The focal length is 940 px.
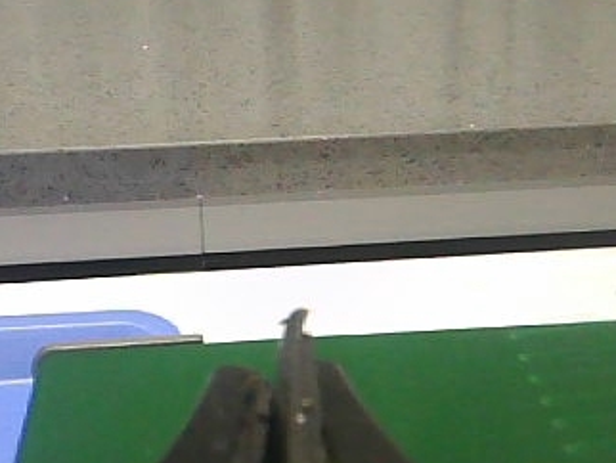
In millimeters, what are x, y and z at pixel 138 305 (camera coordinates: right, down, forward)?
(-109, 47, 599)

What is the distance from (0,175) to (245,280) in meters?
0.170

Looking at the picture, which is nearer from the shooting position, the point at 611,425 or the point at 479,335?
the point at 611,425

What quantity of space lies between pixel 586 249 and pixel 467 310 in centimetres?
11.5

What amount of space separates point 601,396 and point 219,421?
342 millimetres

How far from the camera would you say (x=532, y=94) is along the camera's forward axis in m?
0.647

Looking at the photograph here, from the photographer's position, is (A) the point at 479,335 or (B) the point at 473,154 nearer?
(A) the point at 479,335

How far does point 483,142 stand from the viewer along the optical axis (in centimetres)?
59.8

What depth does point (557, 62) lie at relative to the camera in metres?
0.703

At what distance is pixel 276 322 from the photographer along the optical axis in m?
0.581

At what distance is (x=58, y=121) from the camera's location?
61.3cm

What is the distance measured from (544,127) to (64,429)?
1.166 feet

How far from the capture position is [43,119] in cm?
61.7

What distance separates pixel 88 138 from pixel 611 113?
1.099 feet

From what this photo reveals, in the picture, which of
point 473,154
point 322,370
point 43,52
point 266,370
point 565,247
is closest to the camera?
point 322,370

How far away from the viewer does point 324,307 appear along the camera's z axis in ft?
1.949

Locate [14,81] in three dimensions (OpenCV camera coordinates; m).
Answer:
(-0.216, -0.110, 0.682)

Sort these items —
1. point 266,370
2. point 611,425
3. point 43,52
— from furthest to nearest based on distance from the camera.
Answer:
point 43,52
point 266,370
point 611,425

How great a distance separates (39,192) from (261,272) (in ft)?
0.506

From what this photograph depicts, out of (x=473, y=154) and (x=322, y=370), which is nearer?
(x=322, y=370)

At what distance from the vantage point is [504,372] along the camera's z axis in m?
0.425

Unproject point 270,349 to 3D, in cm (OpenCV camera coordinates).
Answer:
(-1.8, 5.5, 44.1)

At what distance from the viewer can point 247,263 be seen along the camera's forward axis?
2.109 feet
